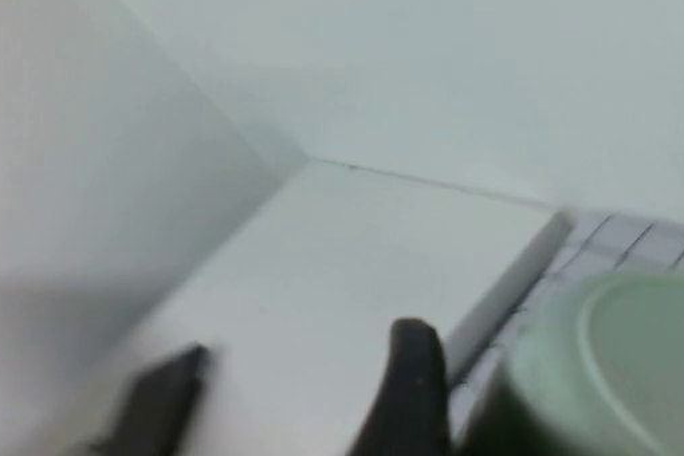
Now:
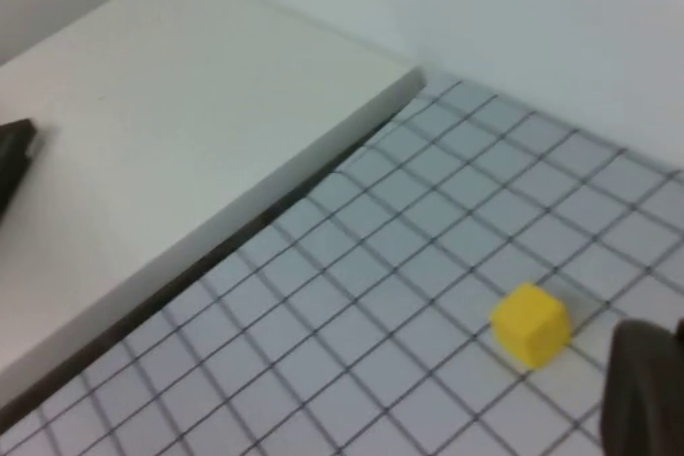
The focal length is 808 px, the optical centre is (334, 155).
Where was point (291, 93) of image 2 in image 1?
[436, 264]
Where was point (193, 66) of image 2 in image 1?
[339, 255]
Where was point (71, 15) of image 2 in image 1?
[229, 226]
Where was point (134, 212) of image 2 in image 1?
[302, 426]
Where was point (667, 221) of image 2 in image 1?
out of view
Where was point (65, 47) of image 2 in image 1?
[224, 261]
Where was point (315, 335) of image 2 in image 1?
out of view
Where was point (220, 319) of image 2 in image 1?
out of view
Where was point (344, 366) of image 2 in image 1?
out of view
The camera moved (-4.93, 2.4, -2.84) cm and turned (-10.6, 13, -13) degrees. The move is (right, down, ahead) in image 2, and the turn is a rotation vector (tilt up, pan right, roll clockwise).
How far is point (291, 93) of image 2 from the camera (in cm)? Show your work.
Same point in image 1: (436, 264)
Lens distortion: small
Without the rotation = (436, 264) rotated by (10.6, -13, 13) degrees = (243, 114)
Shift in x = 243 - 291 = -48 px
Pixels from centre = 243 - 334 = -91 px
Depth = (focal length * move right - pixels from centre * move ahead) / shift = (808 * (-4.93) - (-91) * (-2.84)) / (-48) = (-3983.44 - 258.44) / (-48) = -4241.88 / (-48) = 88.4 cm
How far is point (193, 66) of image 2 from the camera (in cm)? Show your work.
Same point in image 1: (339, 255)
Lens distortion: small
Without the rotation = (339, 255) rotated by (10.6, -13, 13) degrees = (148, 84)
Shift in x = 148 - 193 = -45 px
Pixels from centre = 148 - 334 = -186 px
Depth = (focal length * move right - pixels from centre * move ahead) / shift = (808 * (-4.93) - (-186) * (-2.84)) / (-45) = (-3983.44 - 528.24) / (-45) = -4511.68 / (-45) = 100.3 cm
